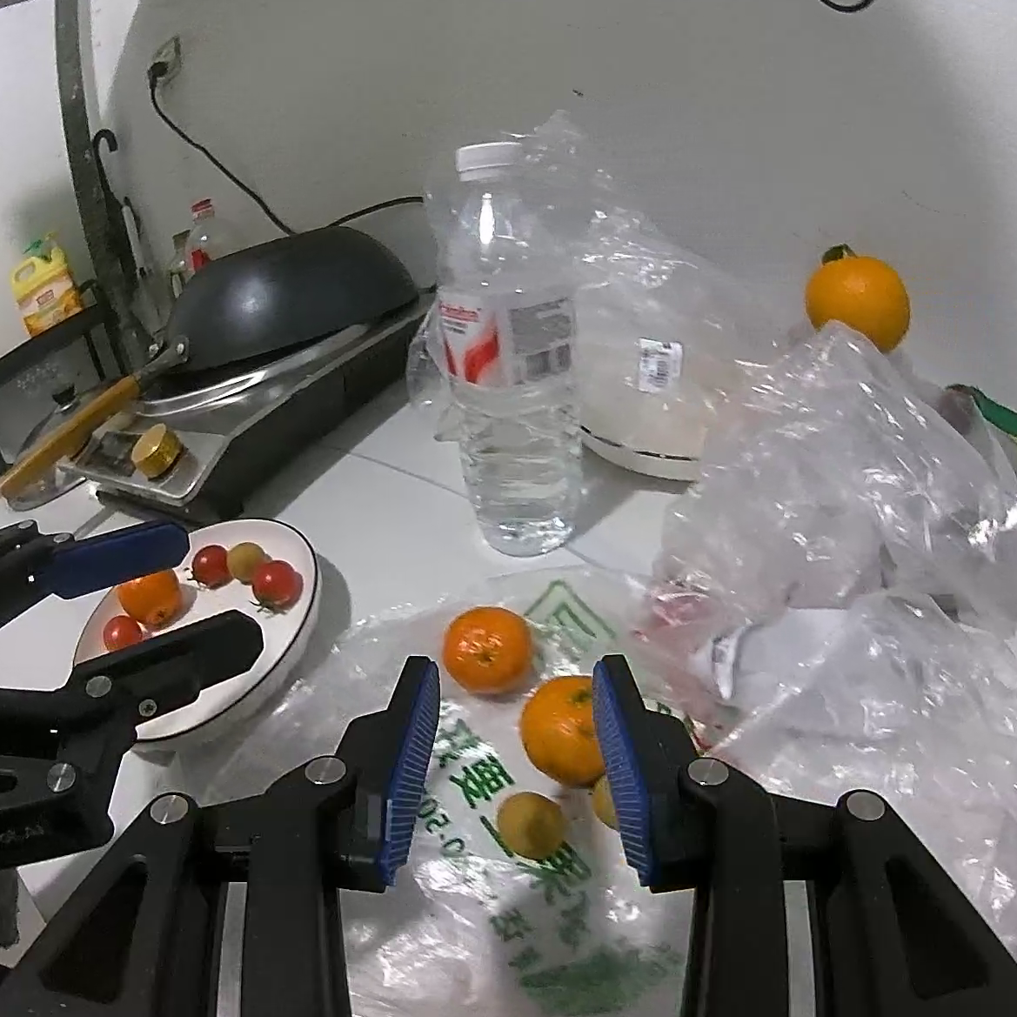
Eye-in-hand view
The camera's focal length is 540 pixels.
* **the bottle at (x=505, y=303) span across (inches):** 2.6
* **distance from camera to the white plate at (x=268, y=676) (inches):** 8.8
